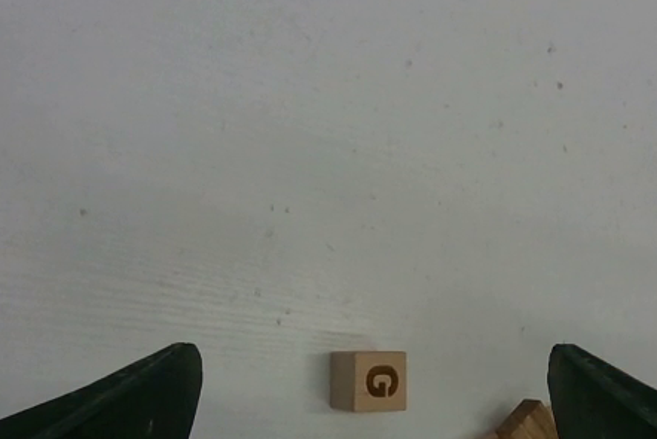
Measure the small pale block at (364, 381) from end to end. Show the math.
True size ≈ 3.9 cm
Edges: (330, 381), (406, 381)
Size in the image = 406 - 330 = 76 px
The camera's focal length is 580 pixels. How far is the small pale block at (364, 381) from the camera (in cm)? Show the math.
Distance from the camera = focal length × true size / size in the image = 580 × 3.9 / 76 = 29.8 cm
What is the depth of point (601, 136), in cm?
43.9
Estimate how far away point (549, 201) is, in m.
0.402
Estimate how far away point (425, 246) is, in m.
0.346
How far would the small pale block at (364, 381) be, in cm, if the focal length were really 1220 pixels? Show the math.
Distance from the camera = focal length × true size / size in the image = 1220 × 3.9 / 76 = 62.6 cm
